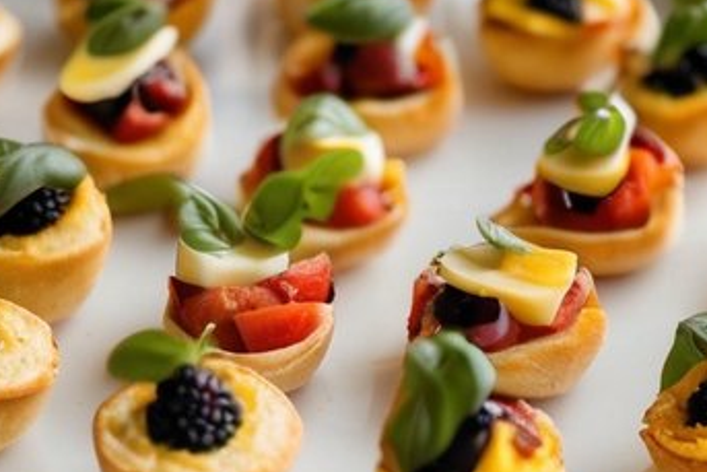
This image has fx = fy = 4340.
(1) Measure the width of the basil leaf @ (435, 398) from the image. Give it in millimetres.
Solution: 19 millimetres.
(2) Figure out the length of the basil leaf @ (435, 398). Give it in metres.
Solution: 0.037 metres.
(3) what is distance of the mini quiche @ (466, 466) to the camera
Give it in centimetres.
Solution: 106.4 centimetres.
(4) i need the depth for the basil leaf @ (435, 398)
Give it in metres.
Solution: 1.055 metres.
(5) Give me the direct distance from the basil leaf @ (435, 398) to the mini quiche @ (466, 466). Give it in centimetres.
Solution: 2.1 centimetres.
